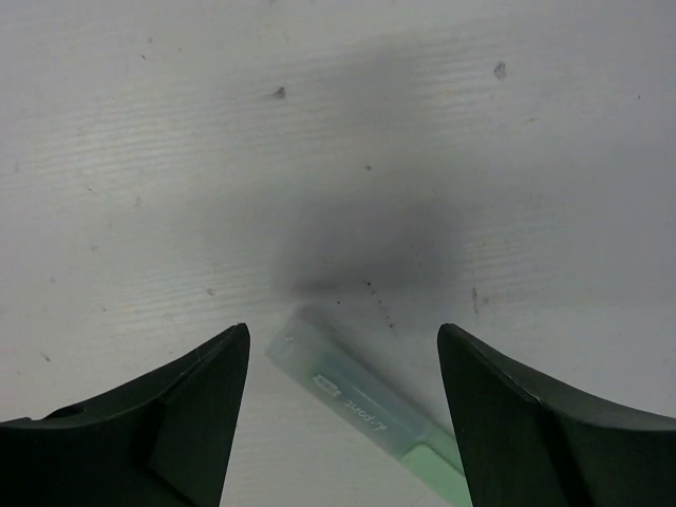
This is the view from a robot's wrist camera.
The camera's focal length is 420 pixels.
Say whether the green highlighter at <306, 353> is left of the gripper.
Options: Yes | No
Yes
